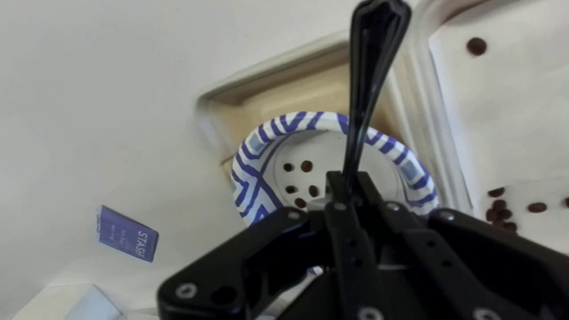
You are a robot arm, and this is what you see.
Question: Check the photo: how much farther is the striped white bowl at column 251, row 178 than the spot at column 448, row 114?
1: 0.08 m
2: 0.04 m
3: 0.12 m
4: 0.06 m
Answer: 2

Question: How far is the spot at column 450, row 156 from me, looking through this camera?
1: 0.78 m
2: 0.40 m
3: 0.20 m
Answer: 3

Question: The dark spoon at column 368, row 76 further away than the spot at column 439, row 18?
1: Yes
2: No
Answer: 2

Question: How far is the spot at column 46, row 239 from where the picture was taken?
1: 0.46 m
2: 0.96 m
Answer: 1

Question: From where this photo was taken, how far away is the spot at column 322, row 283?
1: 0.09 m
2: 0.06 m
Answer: 1

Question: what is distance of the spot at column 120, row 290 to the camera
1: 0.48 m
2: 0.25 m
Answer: 1

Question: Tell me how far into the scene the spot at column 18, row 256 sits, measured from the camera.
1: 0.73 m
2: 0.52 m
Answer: 2

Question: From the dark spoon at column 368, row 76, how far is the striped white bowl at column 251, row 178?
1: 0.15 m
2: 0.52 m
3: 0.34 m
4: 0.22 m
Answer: 1

